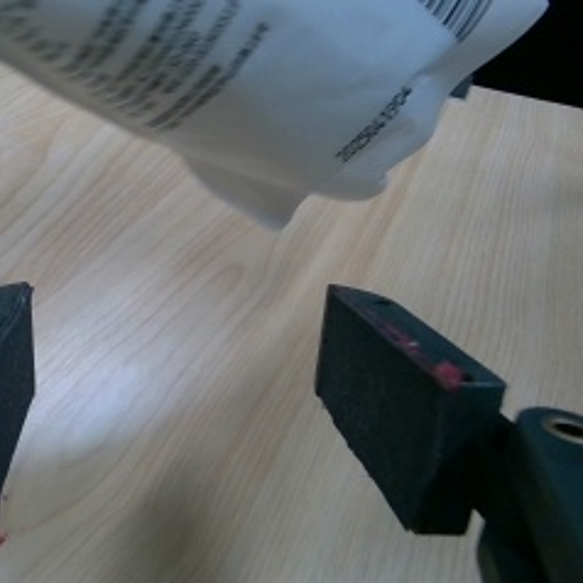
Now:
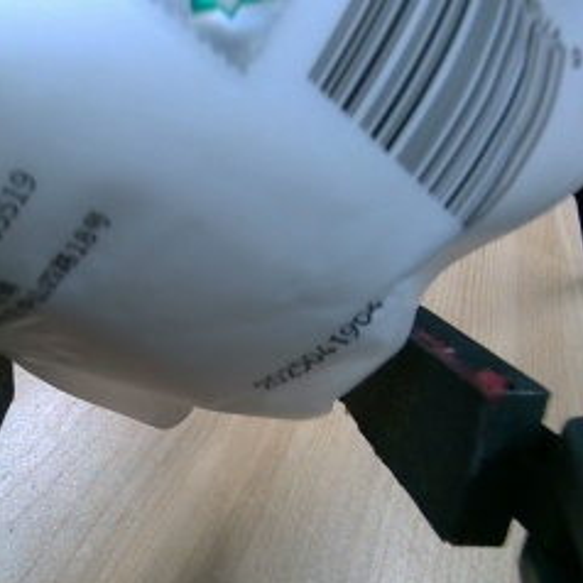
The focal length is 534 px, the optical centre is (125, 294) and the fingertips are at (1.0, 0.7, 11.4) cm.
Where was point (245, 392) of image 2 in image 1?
[331, 165]
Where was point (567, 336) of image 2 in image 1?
out of view
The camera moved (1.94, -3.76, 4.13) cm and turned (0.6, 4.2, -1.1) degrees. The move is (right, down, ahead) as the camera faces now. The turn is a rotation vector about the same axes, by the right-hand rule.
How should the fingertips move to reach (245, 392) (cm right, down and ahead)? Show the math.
In image 1: (331, 165)
Lens distortion: small
Without the rotation = (331, 165) rotated by (-0.6, -4.2, 1.1) degrees = (289, 178)
Disparity in y = 178 − 392 = -214 px
Pixels from centre = 178 − 294 = -116 px
Depth = (focal length × move down − pixels from centre × move ahead) ÷ disparity = (534 × (-3.76) − (-116) × 4.13) ÷ (-214) = (-2007.84 − (-479.08)) ÷ (-214) = -1528.76 ÷ (-214) = 7.1 cm
Right of the camera = (x − centre x) × depth ÷ focal length = (245 − 125) × 7.1 ÷ 534 = 1.6 cm
Down from the camera = (y − centre y) × depth ÷ focal length = (392 − 294) × 7.1 ÷ 534 = 1.3 cm
From the fingertips = (right, down, depth) − fingertips = (1.6, 1.3, 7.1) − (1.0, 0.7, 11.4) = (0.6, 0.6, -4.3) cm
Between the fingers? maybe
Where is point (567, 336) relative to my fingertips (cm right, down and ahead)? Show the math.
In image 1: out of view, so can't triangulate
Estimated depth ≈ 20.8 cm
Right of the camera ≈ 17.4 cm
Down from the camera ≈ 1.7 cm
From the fingertips = (right, down, depth) − fingertips = (17.4, 1.7, 20.8) − (1.0, 0.7, 11.4) = (16.4, 1.0, 9.4) cm
Between the fingers? no
